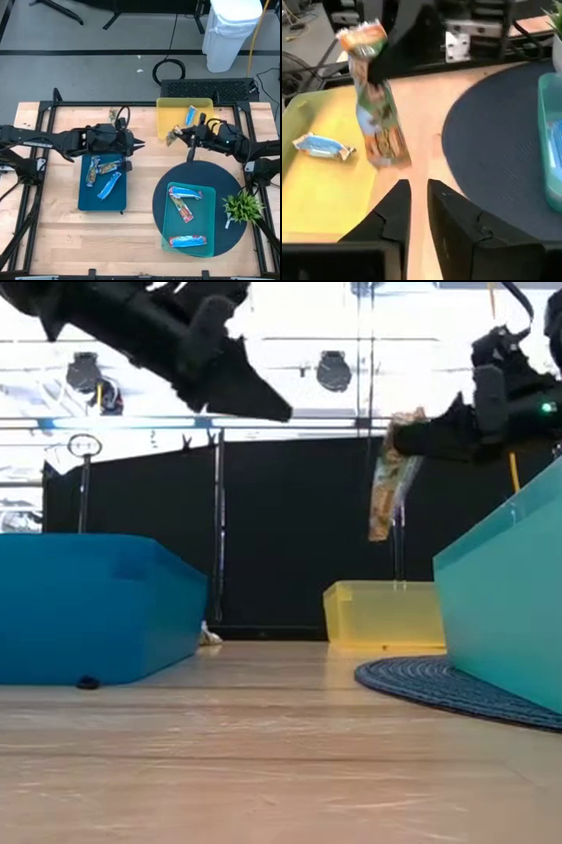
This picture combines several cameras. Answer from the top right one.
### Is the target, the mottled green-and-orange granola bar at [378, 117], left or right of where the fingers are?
left

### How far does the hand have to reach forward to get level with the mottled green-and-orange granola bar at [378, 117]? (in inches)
4.3 inches

